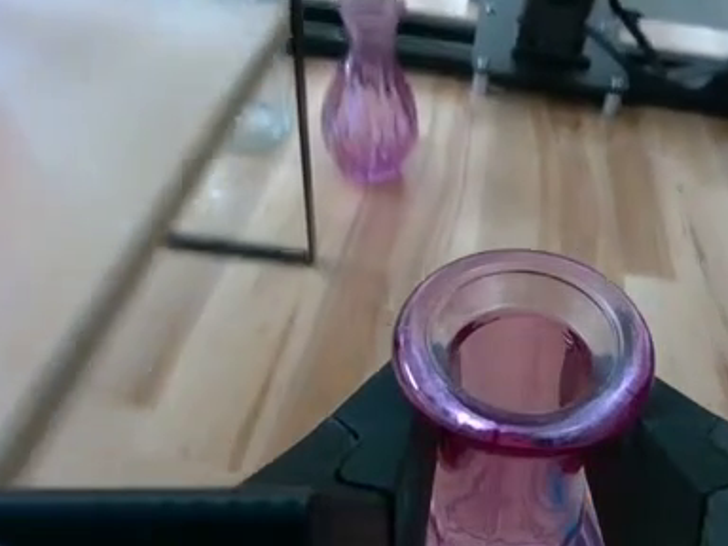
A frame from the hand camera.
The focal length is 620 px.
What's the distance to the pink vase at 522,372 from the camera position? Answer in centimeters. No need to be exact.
Roughly 9 cm
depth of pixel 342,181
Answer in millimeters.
Roughly 404 mm
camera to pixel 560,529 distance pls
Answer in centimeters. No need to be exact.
Roughly 9 cm
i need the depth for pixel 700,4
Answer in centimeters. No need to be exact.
Roughly 280 cm
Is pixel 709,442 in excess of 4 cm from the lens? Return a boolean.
True
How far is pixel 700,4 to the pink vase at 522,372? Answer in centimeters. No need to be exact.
Roughly 345 cm
